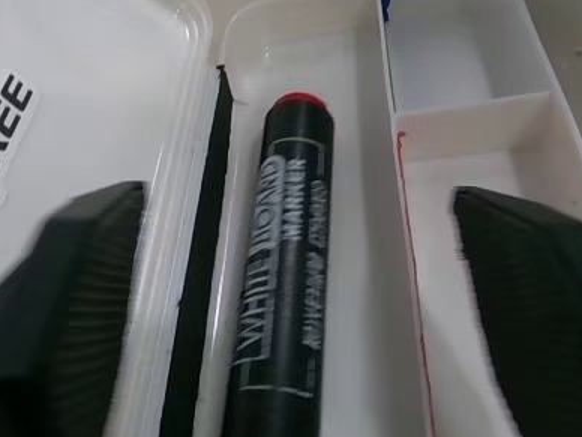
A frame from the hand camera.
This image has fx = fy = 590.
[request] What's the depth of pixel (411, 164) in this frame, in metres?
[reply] 0.150 m
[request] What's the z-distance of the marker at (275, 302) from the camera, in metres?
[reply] 0.121 m
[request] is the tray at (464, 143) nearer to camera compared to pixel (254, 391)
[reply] No
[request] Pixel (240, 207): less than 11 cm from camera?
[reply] No
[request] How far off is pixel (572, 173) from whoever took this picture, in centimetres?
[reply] 13.0 cm
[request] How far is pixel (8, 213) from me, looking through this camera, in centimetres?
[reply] 11.4 cm
